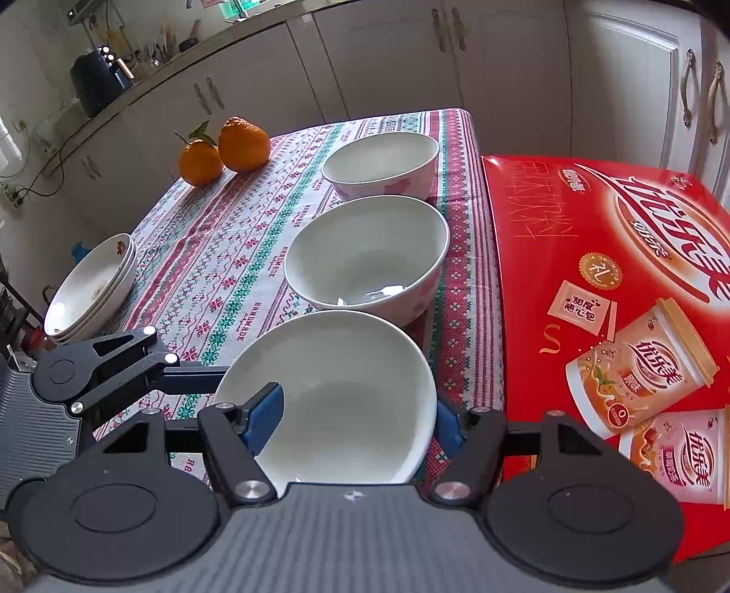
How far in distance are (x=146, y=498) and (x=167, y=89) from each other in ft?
4.570

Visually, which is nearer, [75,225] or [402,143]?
[402,143]

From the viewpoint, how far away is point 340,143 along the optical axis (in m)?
0.466

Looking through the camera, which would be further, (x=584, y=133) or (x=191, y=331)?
(x=584, y=133)

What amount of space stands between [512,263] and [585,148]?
0.934 m

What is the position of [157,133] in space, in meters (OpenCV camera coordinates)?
(-0.805, -0.734, 1.078)

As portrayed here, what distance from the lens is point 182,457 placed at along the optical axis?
0.206m

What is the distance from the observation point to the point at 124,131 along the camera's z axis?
1.057 m

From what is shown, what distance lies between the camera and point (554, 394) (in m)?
0.181

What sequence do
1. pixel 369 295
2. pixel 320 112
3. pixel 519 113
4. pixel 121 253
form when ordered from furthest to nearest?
pixel 320 112
pixel 519 113
pixel 121 253
pixel 369 295

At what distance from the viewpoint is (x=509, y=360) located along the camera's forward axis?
0.202m

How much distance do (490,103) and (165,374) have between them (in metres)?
1.127

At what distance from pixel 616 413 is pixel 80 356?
1.051 feet

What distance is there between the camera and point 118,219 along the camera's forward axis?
149.5cm

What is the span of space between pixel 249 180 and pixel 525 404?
45.9cm

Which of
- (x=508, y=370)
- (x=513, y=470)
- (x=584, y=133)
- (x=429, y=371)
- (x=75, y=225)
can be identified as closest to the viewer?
(x=429, y=371)

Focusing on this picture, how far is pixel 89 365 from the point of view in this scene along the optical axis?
142 millimetres

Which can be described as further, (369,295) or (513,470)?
(369,295)

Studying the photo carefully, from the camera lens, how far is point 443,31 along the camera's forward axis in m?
0.707

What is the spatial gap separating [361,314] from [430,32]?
1.018 meters

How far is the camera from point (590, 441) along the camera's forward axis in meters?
0.067

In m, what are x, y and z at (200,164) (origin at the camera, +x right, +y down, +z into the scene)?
(-0.253, -0.244, 0.482)

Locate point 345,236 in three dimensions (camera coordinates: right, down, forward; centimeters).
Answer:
(-0.7, -5.7, 25.3)
